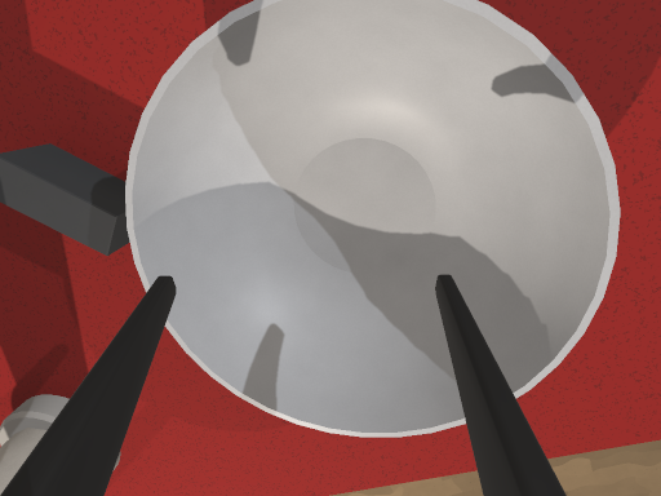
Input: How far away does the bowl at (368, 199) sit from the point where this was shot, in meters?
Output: Looks like 0.203 m.
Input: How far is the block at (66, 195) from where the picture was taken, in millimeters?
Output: 195 mm, roughly.
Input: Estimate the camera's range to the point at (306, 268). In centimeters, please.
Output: It's 22.2 cm away.
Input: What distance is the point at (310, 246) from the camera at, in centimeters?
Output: Roughly 21.8 cm.
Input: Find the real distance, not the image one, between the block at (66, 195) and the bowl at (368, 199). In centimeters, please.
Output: It comes to 14.8 cm.
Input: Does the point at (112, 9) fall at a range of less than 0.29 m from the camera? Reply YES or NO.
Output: YES.
